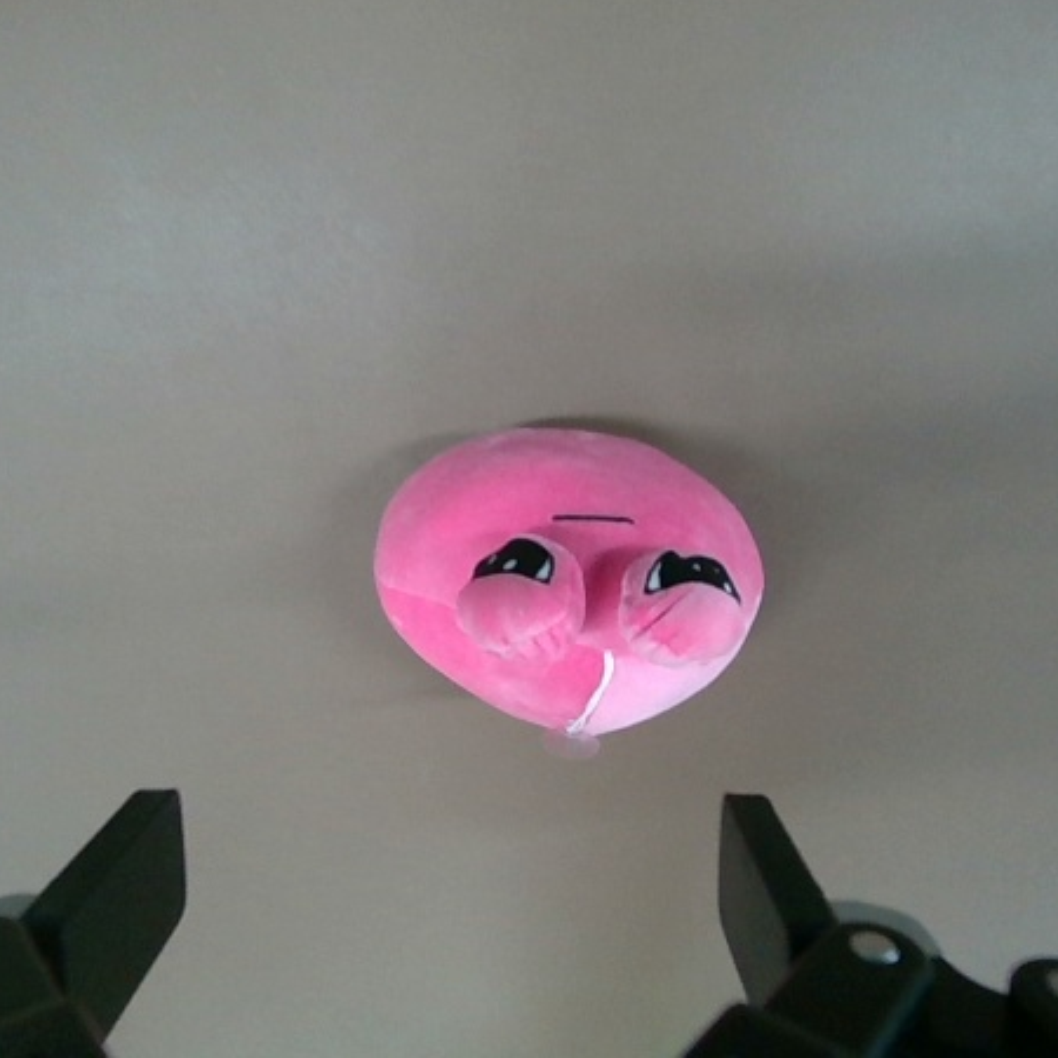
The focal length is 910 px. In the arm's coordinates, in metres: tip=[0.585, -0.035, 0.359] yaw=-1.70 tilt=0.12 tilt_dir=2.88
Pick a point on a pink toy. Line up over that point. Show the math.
Pink toy: pixel (565, 570)
Spot straight below the gripper: (492, 532)
Error right in the picture: about 0.029 m
Error up in the picture: about -0.005 m
Picture right, in the arm's axes = (cos(yaw), sin(yaw)) = (cos(-1.70), sin(-1.70)) = (-0.129, -0.992)
Picture up, in the arm's axes = (-sin(yaw), cos(yaw)) = (0.992, -0.129)
Move = error right * picture right + error up * picture up = 0.029 * (-0.129, -0.992) + (-0.005) * (0.992, -0.129) = (-0.009, -0.028) m
Goal = tip + move = (0.585, -0.035) + (-0.009, -0.028) = (0.576, -0.063) m
Length of the move = sqrt((-0.009)^2 + (-0.028)^2) = 0.029 m
Lined up already (within 0.02 m)? 0.029 >= 0.02, so no
